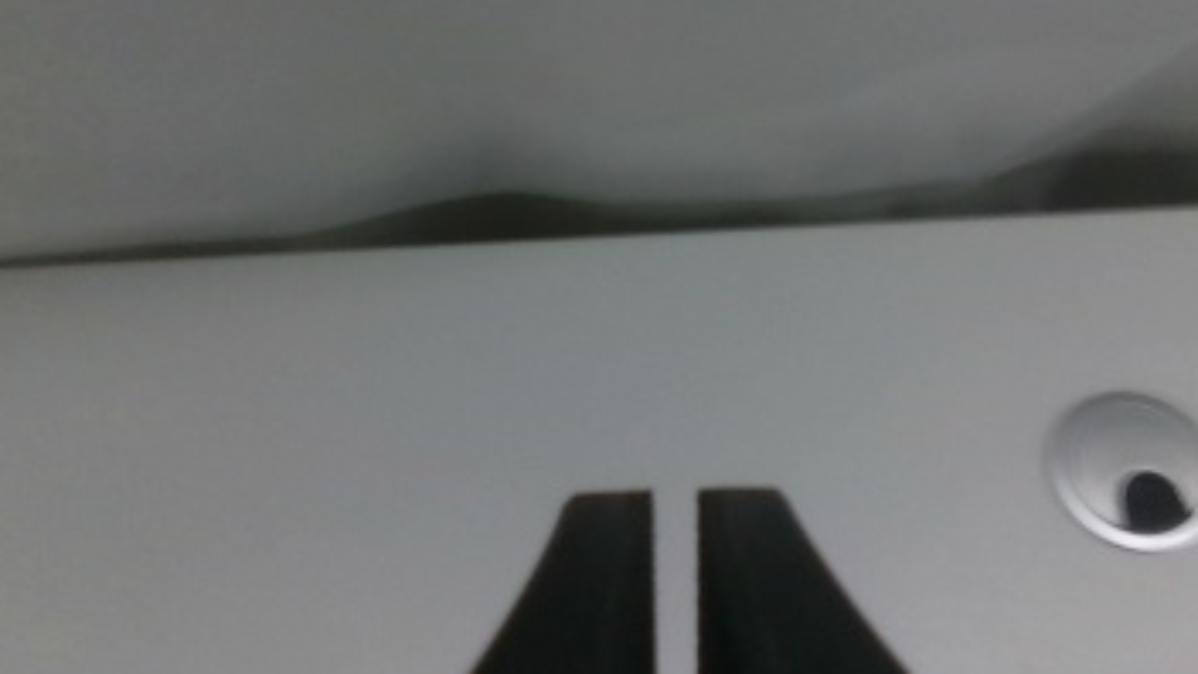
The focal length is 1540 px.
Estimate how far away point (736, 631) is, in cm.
9.1
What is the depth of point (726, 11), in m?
0.50
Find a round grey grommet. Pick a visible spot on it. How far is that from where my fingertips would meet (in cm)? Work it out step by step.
Where the fingertips would meet: pixel (713, 598), depth ≈ 11.9 cm
Round grey grommet: pixel (1141, 481), depth ≈ 52.2 cm
Forward = object depth − fingertip depth = 52.2 − 11.9 = 40.3 cm
Right of the fingertips ≈ 16.7 cm
Down from the fingertips ≈ 6.8 cm
Straight-line distance = √(forward² + right² + down²) = √(40.3² + 16.7² + 6.8²) = 44.1 cm
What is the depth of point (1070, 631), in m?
0.49
